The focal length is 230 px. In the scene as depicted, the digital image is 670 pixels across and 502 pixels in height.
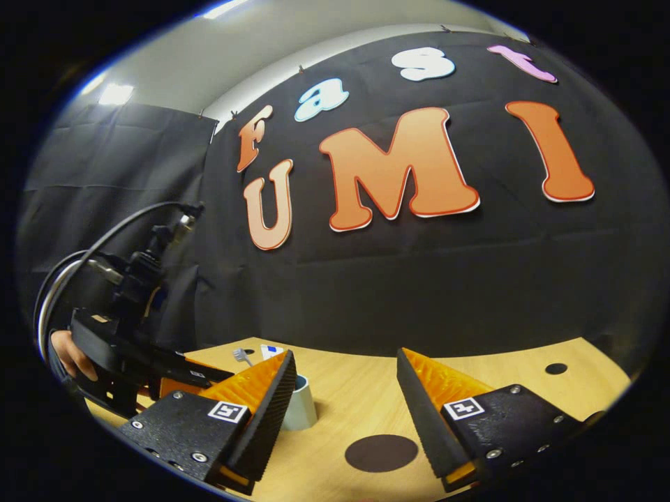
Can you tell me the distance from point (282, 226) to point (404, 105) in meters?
0.529

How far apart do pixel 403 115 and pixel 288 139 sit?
1.300 feet

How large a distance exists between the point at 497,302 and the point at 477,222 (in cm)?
19.0

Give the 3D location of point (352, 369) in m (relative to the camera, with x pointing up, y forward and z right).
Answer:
(-0.314, 0.459, 0.038)

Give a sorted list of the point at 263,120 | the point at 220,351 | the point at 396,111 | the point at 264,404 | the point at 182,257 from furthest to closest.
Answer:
the point at 182,257, the point at 263,120, the point at 220,351, the point at 396,111, the point at 264,404

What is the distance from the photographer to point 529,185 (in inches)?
11.60

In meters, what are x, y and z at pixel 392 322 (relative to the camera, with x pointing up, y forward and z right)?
(-0.189, 0.489, 0.134)

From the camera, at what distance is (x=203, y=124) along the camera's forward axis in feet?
2.980

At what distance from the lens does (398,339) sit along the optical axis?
48.3 cm

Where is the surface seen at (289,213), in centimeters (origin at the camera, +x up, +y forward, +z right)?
(12.7, 65.8, -13.7)

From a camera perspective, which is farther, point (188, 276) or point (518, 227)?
point (188, 276)

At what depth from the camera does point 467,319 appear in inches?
15.36

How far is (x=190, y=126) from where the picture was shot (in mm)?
852

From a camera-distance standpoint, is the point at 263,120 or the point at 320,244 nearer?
the point at 320,244

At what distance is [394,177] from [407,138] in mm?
114

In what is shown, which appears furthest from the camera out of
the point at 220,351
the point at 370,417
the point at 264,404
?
the point at 220,351

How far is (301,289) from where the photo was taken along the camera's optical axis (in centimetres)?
64.1

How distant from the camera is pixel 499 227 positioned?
343mm

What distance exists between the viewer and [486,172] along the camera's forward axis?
343 millimetres

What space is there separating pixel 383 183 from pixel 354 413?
511 mm

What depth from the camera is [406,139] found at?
1.406 ft

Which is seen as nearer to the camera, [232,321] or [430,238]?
[430,238]

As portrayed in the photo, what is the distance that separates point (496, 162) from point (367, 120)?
1.116 ft
